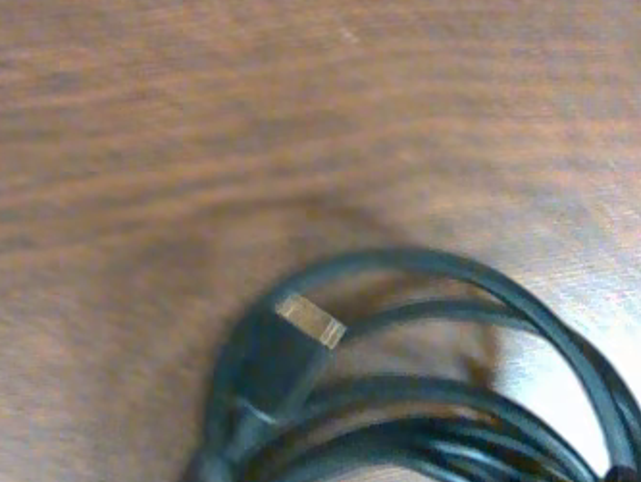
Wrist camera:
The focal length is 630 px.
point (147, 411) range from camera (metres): 0.161
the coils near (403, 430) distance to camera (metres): 0.166
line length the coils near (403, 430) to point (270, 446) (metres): 0.036
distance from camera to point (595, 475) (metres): 0.172
